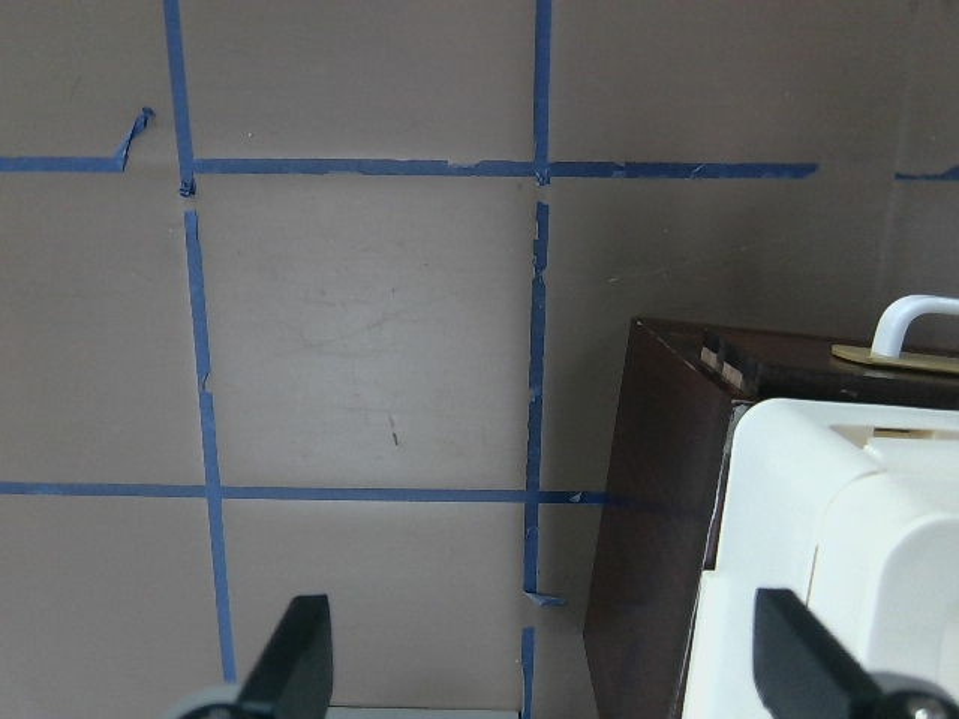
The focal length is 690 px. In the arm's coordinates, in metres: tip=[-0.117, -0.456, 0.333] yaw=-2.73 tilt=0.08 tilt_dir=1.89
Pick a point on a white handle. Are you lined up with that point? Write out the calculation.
White handle: pixel (907, 307)
Going straight down, the gripper lands at: (507, 350)
Error right in the image ≈ 0.193 m
Error up in the image ≈ 0.043 m
Image right, in the arm's axes = (cos(yaw), sin(yaw)) = (cos(-2.73), sin(-2.73)) = (-0.916, -0.400)
Image up, in the arm's axes = (-sin(yaw), cos(yaw)) = (0.400, -0.916)
Move = error right × image right + error up × image up = 0.193 × (-0.916, -0.400) + 0.043 × (0.400, -0.916) = (-0.160, -0.117) m
Target = tip + move = (-0.117, -0.456) + (-0.160, -0.117) = (-0.277, -0.573) m
Distance to move = √((-0.160)² + (-0.117)²) = 0.198 m
Lined up (within 0.02 m)? 0.198 ≥ 0.02, so no
